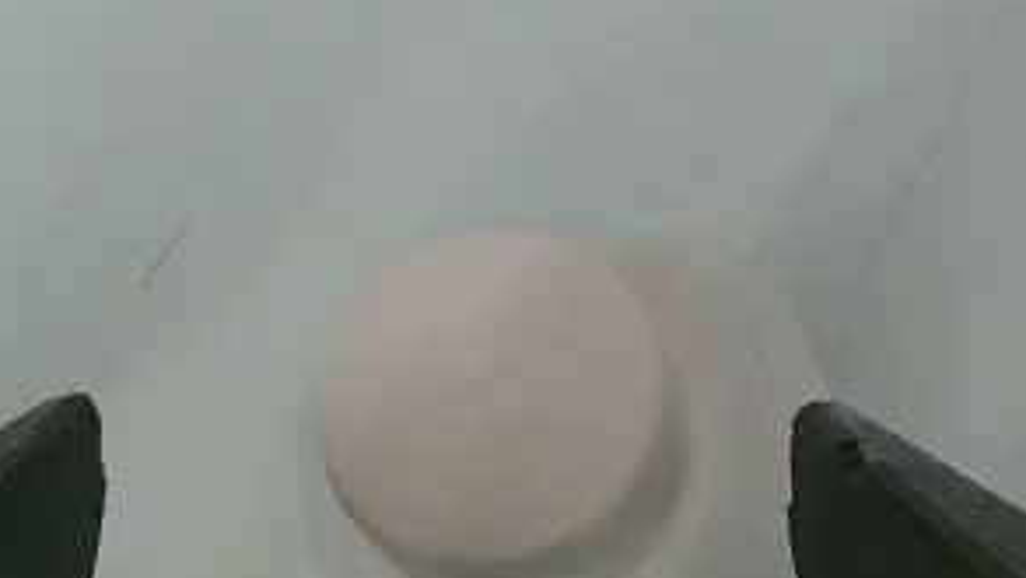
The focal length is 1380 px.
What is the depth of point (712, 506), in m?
0.16
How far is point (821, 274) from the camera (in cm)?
37.8
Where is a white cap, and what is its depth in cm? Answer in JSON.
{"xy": [488, 404], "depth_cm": 14.5}
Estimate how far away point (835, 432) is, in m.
0.13
